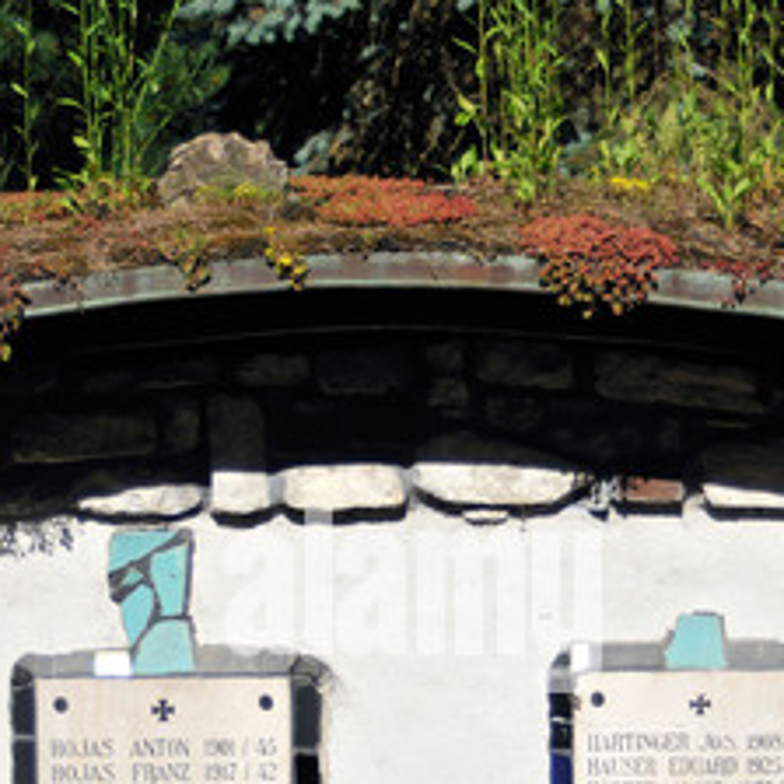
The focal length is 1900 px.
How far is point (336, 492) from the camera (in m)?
4.766
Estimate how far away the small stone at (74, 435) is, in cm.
474.2
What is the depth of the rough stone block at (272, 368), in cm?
471.5
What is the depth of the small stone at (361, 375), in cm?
471.9
